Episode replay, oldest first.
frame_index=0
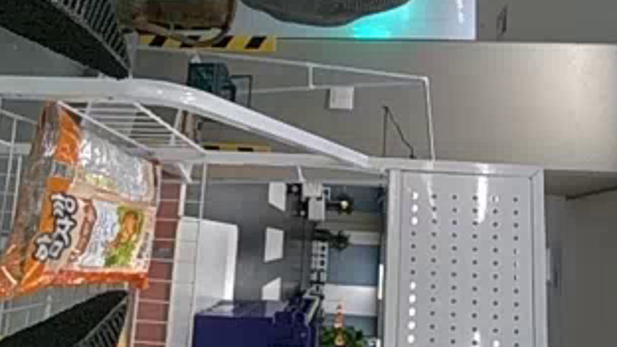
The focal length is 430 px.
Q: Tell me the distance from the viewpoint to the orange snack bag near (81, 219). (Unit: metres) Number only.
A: 0.38
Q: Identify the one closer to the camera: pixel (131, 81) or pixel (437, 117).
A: pixel (131, 81)
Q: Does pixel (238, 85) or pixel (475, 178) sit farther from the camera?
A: pixel (238, 85)
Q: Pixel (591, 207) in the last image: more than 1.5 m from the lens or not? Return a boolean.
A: True
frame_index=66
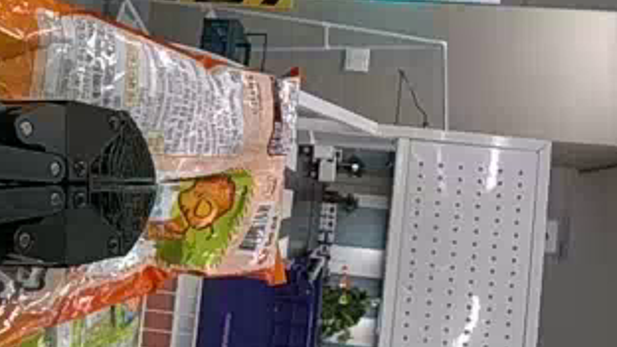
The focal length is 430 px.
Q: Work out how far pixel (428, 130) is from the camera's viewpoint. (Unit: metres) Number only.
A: 0.56
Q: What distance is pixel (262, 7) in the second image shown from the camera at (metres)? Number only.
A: 2.33
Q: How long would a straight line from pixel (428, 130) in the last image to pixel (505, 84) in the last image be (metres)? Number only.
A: 1.83
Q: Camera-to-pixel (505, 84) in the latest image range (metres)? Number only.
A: 2.15
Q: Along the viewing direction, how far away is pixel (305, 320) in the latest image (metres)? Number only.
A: 1.15
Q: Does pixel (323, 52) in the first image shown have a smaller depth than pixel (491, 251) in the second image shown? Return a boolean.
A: False
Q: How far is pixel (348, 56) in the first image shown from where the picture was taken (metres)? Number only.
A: 2.34
